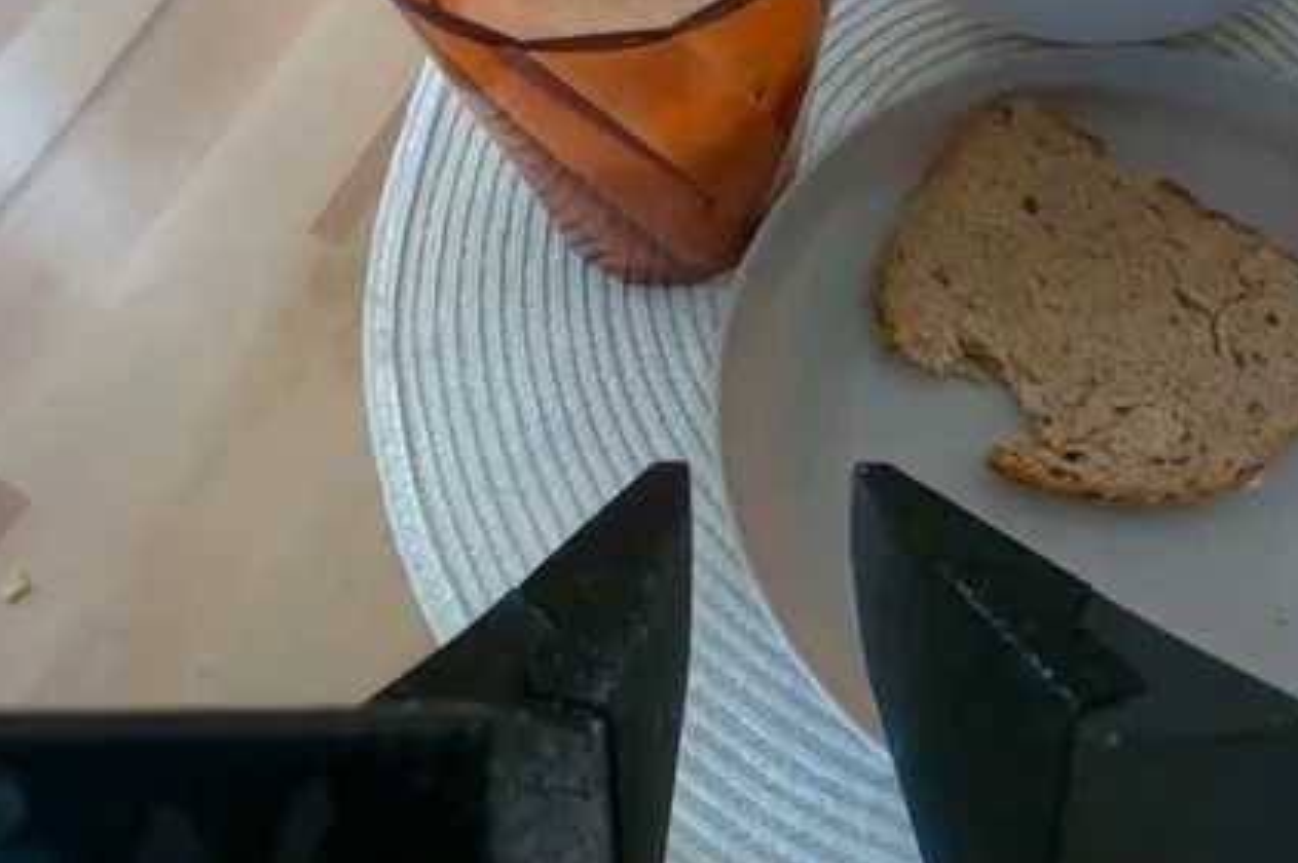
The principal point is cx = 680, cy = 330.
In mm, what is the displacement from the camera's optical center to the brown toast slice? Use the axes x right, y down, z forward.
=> (93, -9, 229)
